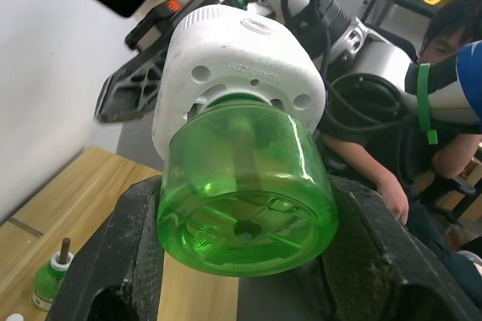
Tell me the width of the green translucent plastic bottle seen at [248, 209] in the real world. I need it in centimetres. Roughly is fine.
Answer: 4
